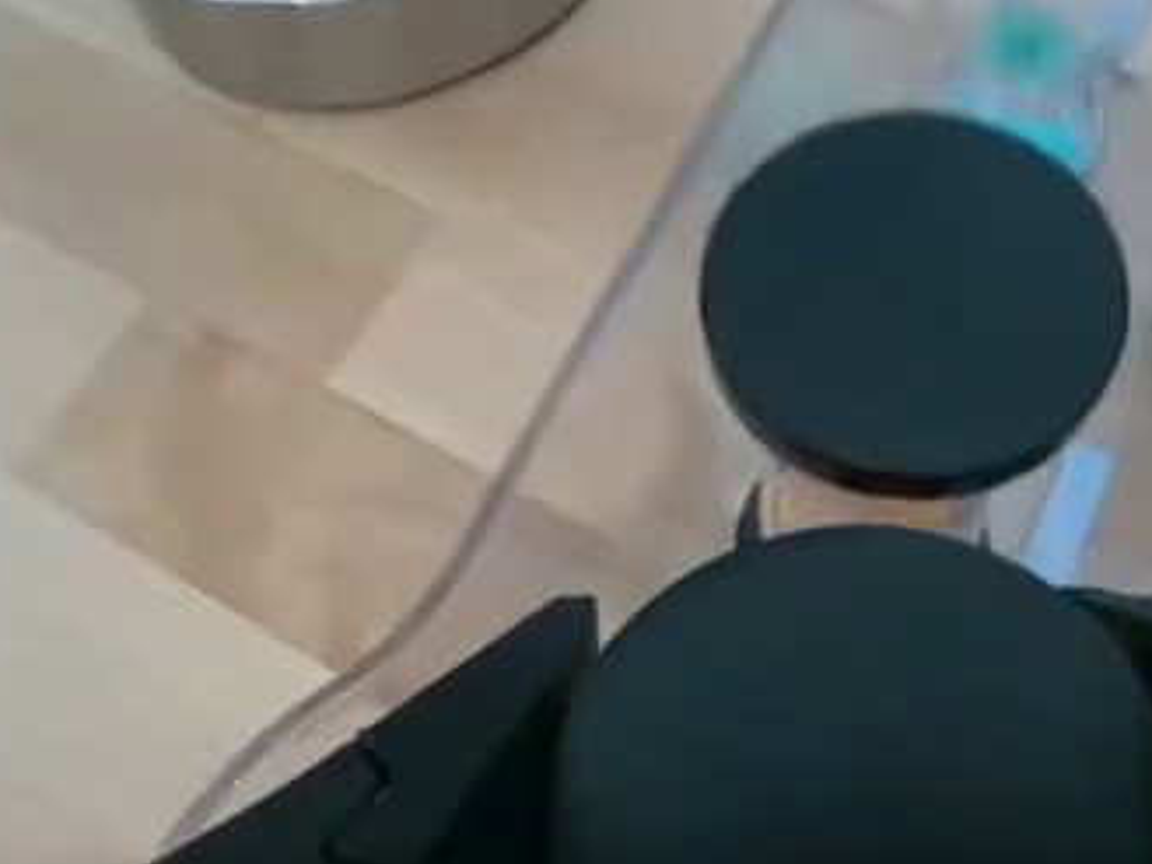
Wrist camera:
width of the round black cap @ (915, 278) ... 1.8 inches
